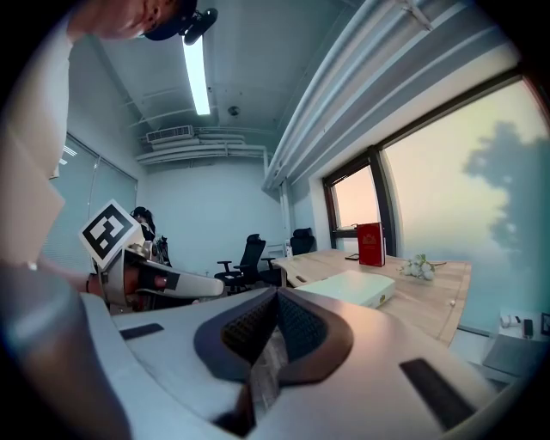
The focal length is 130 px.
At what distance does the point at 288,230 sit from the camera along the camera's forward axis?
234.8 centimetres

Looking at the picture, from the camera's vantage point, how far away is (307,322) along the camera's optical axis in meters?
0.064

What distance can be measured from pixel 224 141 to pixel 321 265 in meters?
2.570

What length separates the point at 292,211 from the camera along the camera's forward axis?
2.471 meters

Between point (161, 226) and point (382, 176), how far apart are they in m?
3.500

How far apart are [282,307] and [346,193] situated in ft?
5.958

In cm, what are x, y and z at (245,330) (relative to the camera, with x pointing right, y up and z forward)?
(-1.8, -6.5, 6.2)

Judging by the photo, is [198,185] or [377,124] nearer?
[377,124]

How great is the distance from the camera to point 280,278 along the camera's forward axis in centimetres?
148.7

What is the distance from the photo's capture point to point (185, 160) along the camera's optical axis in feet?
7.655

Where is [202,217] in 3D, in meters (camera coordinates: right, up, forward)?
(-1.427, 0.040, 2.311)

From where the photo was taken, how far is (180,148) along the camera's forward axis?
6.315ft

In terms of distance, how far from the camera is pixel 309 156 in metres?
1.648

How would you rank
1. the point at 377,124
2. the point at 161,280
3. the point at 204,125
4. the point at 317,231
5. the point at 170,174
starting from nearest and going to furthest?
the point at 161,280 → the point at 377,124 → the point at 317,231 → the point at 204,125 → the point at 170,174

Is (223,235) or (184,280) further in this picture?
(223,235)

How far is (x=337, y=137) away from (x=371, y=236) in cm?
111.2

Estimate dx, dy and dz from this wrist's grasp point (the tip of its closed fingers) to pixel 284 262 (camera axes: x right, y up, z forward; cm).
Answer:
(7.8, -33.8, 104.7)

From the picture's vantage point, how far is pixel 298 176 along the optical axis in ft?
7.084

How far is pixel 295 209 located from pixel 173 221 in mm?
2406

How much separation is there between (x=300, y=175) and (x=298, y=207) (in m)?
0.552

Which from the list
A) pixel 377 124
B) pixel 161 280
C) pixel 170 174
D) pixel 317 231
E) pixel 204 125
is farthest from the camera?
pixel 170 174

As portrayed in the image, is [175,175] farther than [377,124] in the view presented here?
Yes

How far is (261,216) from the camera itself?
2598 mm

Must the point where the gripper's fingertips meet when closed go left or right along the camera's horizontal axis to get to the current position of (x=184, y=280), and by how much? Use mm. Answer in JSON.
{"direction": "left", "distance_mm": 99}

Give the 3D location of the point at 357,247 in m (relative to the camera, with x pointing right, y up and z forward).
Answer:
(1.009, -0.350, 1.452)

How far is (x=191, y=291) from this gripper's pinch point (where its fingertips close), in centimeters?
9.5

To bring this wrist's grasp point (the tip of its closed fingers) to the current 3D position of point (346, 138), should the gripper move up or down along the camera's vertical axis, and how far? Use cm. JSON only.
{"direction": "up", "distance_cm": 86.6}
